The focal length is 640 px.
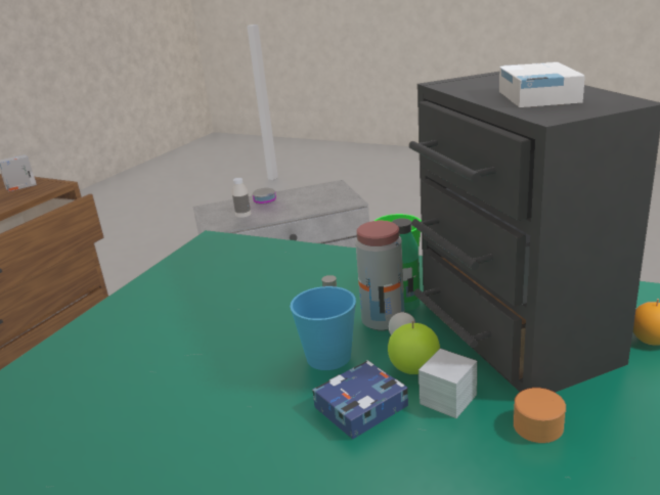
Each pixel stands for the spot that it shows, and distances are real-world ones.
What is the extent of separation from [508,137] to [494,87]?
0.162m

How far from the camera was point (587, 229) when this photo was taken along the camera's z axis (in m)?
0.690

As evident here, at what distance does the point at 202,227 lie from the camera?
7.205 feet

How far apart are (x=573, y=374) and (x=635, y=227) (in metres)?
0.198

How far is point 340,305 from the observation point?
2.918 feet

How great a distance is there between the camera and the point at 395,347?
81.3 cm

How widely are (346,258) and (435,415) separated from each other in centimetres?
45.6

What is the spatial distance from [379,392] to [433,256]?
23.3 cm

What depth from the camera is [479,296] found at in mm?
798

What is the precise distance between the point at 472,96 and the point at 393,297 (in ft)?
1.000

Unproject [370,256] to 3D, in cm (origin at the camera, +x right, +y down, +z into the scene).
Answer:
(5.7, 1.2, 88.1)

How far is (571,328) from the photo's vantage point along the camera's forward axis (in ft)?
2.430

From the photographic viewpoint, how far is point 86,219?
6.024 ft

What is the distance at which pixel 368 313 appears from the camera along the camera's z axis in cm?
92.6

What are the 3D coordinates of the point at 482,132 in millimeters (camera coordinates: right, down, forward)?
(171, -129, 707)

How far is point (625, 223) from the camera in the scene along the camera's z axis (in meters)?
0.708

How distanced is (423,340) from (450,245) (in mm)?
127

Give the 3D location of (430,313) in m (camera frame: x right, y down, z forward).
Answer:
(0.153, 0.101, 0.968)
